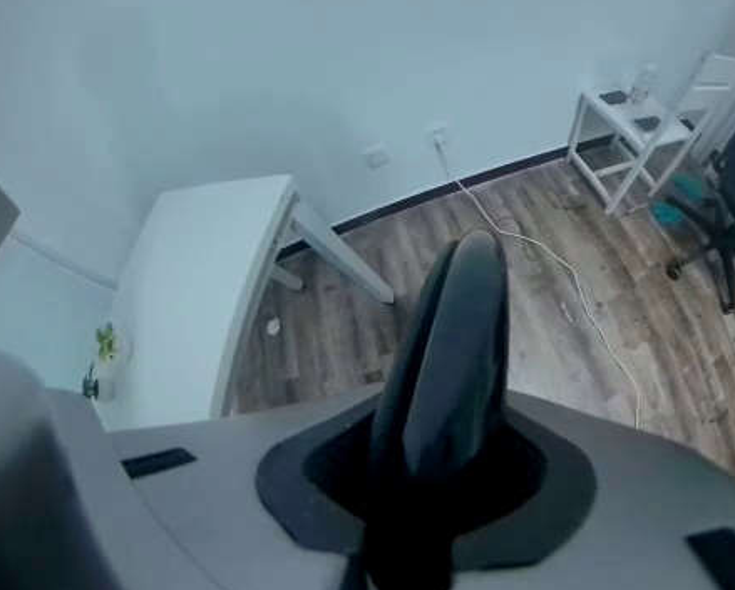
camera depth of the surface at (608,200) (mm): 770
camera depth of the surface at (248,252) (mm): 436
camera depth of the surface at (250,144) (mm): 791
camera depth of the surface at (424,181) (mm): 1081
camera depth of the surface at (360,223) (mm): 1291
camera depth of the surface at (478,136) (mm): 855
